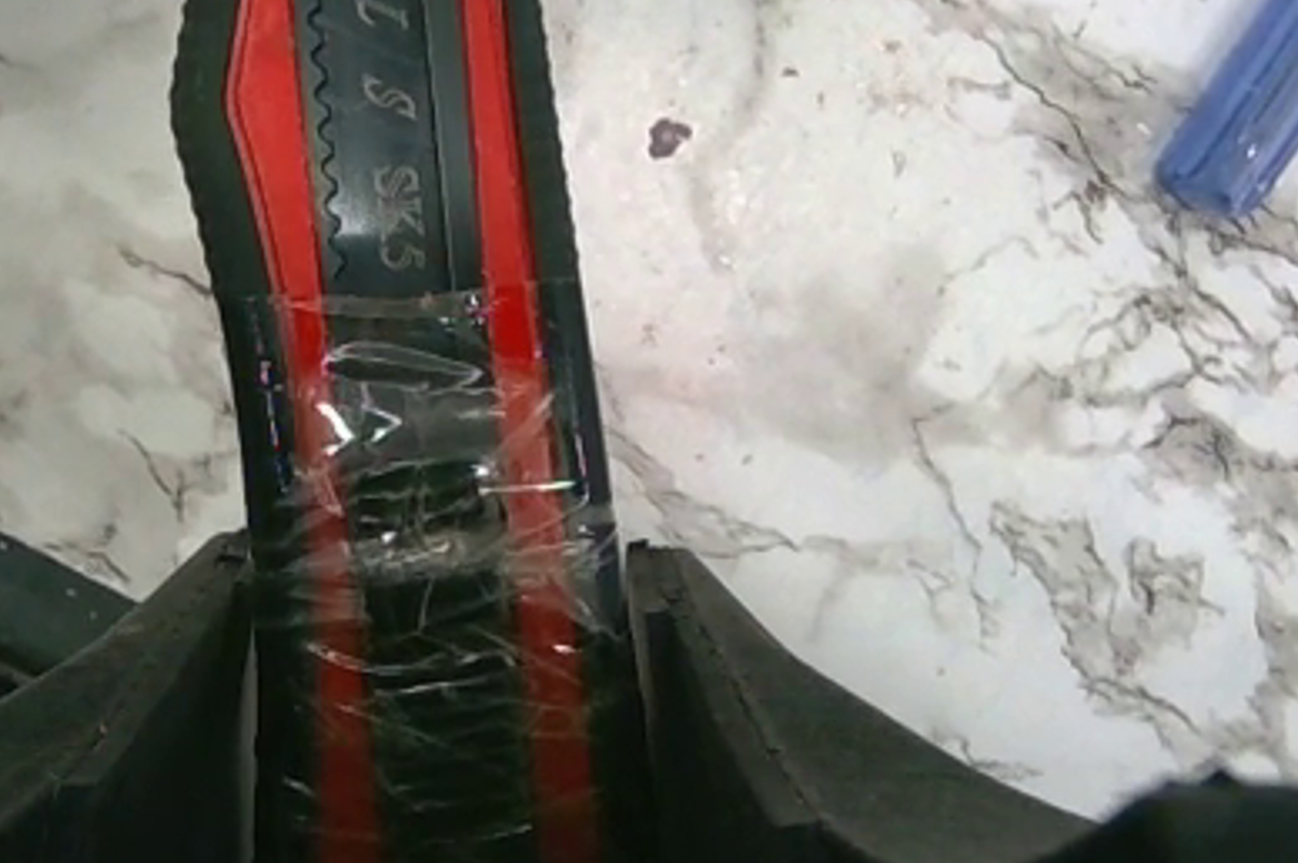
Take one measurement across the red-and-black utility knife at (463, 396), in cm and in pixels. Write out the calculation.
True size ≈ 3.0 cm
Edge pixels: (239, 408), (593, 390)
Size in the image = √((593 − 239)² + (408 − 390)²) = 354 px
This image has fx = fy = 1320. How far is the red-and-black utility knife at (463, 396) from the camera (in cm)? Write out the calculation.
Depth = focal length × true size ÷ size in the image = 1320 × 3.0 ÷ 354 = 11.2 cm
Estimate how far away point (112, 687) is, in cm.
9.8
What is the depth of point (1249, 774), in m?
0.35
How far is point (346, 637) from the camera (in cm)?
10.9
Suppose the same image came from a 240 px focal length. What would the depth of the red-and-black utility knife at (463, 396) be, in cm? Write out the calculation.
Depth = focal length × true size ÷ size in the image = 240 × 3.0 ÷ 354 = 2.0 cm
